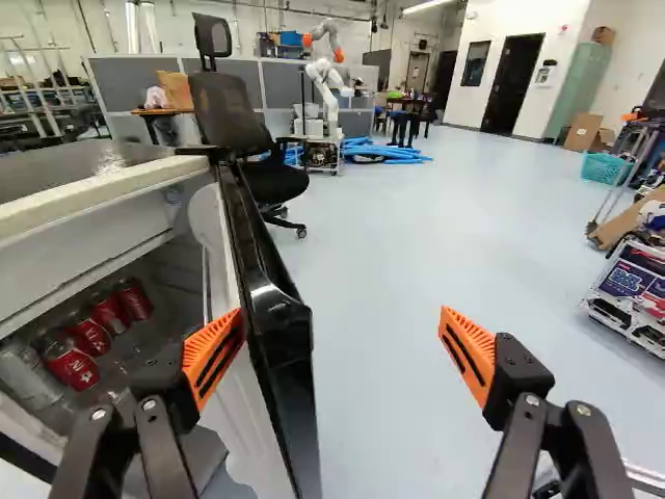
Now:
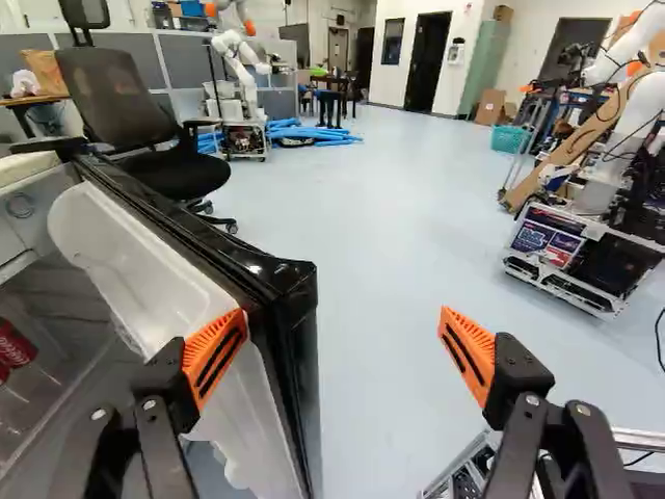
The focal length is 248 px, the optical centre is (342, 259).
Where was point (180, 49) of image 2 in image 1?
[278, 74]
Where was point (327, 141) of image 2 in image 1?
[397, 160]
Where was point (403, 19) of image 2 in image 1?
[489, 41]
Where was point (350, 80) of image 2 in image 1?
[427, 101]
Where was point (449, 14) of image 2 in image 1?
[541, 36]
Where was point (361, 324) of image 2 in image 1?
[415, 343]
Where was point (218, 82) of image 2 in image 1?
[306, 104]
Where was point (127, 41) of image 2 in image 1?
[238, 67]
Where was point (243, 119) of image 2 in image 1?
[323, 136]
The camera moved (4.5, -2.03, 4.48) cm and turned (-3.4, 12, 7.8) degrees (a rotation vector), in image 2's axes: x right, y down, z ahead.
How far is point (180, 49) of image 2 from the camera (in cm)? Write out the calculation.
Match in image 1: (278, 74)
Lens distortion: small
Corrected for the turn = (278, 74) rotated by (3.4, -12, -7.8) degrees = (183, 46)
Shift in x = 183 - 180 = 3 px, too small to triangulate
Depth: about 269.7 cm
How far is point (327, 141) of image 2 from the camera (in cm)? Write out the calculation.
Match in image 1: (397, 160)
Lens distortion: small
Corrected for the turn = (397, 160) rotated by (3.4, -12, -7.8) degrees = (330, 141)
Shift in x = 330 - 327 = 3 px, too small to triangulate
Depth: about 359.1 cm
